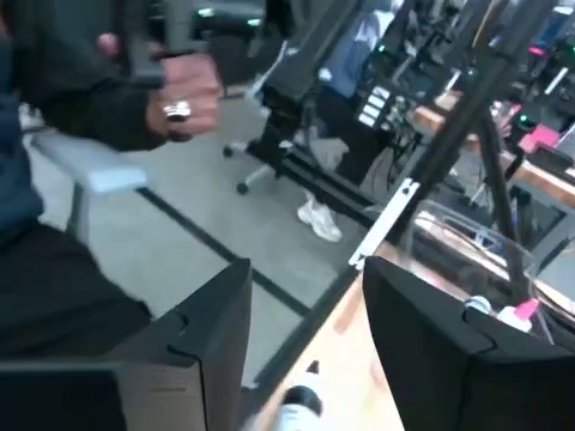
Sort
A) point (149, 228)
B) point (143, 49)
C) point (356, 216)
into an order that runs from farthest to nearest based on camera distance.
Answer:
point (149, 228), point (356, 216), point (143, 49)

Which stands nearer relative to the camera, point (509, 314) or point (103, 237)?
point (509, 314)

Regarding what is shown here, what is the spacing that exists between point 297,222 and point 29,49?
1721 mm

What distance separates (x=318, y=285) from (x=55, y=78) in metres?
1.433

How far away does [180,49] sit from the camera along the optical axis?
0.386 m

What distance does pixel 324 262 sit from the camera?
1922 mm

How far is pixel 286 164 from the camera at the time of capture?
67.3cm

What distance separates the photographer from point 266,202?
7.128 ft

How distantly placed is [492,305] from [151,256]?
130.8 cm

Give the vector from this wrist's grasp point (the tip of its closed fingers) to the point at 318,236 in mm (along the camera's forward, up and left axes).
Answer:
(1977, -93, -153)

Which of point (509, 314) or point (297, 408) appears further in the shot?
point (509, 314)

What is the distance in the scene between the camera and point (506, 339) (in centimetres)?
6.3

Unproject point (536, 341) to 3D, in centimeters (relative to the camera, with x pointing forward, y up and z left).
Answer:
(6.3, -2.0, -4.0)

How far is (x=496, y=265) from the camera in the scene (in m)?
0.549

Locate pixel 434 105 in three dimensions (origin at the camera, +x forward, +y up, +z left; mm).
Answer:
(1593, 447, -597)

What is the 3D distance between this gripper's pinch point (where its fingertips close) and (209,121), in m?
0.379

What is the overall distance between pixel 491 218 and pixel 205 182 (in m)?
1.738

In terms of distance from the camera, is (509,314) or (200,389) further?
(509,314)

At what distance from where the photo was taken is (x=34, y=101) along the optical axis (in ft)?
1.697

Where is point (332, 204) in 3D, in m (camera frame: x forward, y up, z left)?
(0.648, 0.019, -0.074)

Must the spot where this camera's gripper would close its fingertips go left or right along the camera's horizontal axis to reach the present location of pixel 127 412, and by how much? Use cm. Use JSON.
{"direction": "left", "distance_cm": 2.4}

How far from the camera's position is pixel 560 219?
4.821ft

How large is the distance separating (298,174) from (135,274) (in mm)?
1021

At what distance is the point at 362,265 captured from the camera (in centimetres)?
53.1

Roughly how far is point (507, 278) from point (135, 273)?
1261 mm

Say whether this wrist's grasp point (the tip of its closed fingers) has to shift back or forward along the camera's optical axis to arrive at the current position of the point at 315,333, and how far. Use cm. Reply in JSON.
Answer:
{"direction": "forward", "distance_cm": 30.3}

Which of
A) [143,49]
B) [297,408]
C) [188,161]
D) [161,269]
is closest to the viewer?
[297,408]
